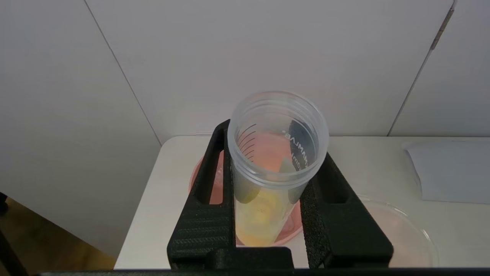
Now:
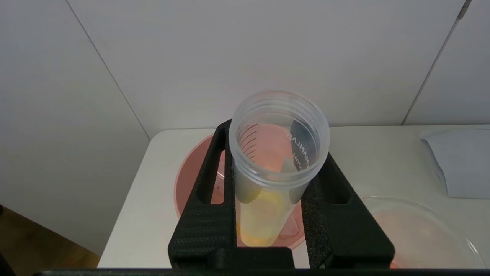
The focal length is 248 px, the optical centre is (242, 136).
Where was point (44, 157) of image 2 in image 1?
[62, 159]
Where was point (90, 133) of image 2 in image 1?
[107, 138]
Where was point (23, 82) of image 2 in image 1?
[53, 93]
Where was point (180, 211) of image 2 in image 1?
hidden
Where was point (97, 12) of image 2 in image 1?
[124, 37]
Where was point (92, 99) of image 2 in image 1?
[112, 109]
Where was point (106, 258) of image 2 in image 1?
[126, 250]
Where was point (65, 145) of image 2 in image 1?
[83, 149]
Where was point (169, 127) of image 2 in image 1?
[179, 134]
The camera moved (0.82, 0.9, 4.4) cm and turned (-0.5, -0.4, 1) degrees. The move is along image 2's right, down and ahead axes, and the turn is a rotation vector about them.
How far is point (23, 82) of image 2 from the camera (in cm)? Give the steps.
Match in image 1: (53, 93)
Lens distortion: small
With the camera's turn undone = (53, 93) rotated by (0.5, 0.4, -1) degrees = (55, 94)
Shift in x = 55 - 23 = 32 px
Pixels from centre = 55 - 242 = -187 px
Depth = (focal length * move right - pixels from centre * move ahead) / shift = (248 * 0.82 - (-187) * 4.4) / 32 = (203.36 - (-822.8)) / 32 = 1026.16 / 32 = 32.1 cm
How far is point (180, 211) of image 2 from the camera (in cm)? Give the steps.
Match in image 1: hidden, so can't triangulate
Estimated depth: about 23.4 cm
